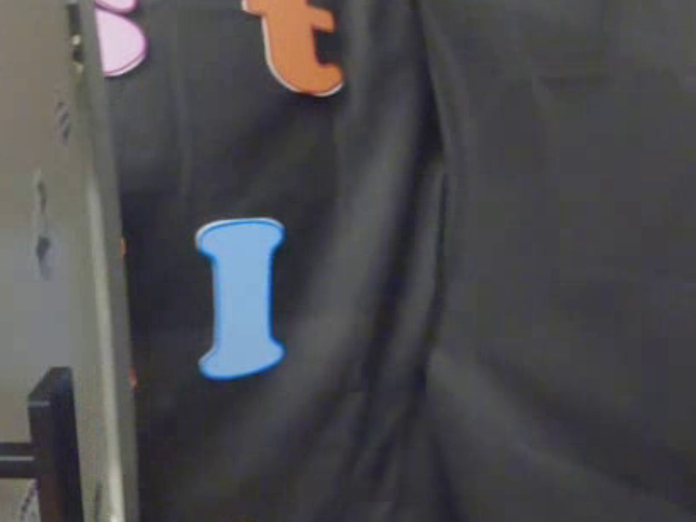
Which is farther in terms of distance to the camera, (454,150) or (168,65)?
(454,150)

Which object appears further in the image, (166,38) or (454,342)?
(454,342)

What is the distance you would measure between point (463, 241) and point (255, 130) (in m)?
0.466

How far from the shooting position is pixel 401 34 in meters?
1.133

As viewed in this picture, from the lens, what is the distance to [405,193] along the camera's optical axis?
1.125 meters

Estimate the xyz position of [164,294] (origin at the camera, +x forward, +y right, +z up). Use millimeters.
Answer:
(959, -326, -67)

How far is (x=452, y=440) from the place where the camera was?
111.6 cm

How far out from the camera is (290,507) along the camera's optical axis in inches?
44.75

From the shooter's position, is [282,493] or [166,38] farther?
[282,493]

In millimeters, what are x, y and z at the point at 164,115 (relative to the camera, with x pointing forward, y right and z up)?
(937, -297, 305)

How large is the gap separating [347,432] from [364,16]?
99.6 cm

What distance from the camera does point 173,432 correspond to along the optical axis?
3.216ft

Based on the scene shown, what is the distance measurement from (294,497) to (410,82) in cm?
103.7

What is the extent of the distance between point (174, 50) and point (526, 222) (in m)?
0.703

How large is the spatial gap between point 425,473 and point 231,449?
467 millimetres

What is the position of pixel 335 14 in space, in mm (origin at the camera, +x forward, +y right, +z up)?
(1082, 39, 583)

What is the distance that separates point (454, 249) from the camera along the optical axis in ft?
3.779

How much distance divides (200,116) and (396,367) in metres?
0.688

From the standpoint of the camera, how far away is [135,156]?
0.917 m

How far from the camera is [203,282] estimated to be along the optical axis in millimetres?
996

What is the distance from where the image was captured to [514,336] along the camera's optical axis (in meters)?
1.023
